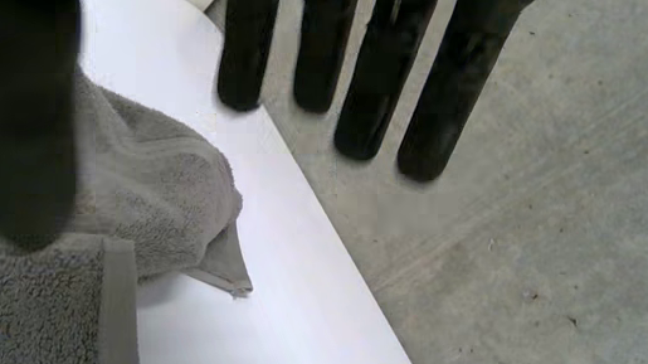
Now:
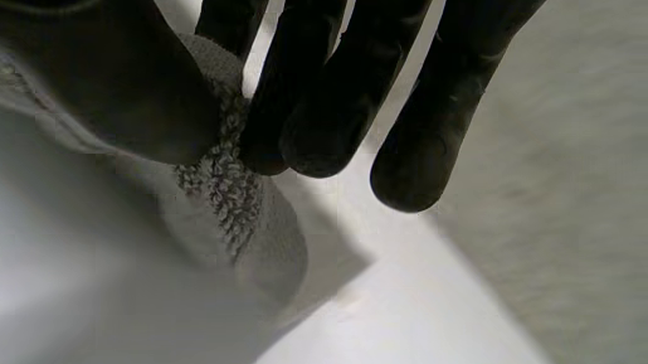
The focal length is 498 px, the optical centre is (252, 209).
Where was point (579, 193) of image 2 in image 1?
out of view
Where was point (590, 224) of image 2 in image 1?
out of view
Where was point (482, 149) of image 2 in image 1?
out of view
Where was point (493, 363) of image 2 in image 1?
out of view
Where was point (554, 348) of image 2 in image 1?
out of view
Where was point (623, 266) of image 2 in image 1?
out of view
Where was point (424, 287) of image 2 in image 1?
out of view
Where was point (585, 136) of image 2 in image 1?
out of view
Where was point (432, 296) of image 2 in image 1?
out of view
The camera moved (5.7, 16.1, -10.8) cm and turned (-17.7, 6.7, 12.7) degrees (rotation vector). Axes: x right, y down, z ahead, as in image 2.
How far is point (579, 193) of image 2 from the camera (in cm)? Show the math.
Match in image 1: out of view, so can't triangulate
Estimated depth ~ 58.0 cm
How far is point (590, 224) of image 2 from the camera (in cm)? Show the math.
Match in image 1: out of view, so can't triangulate
Estimated depth ~ 58.1 cm
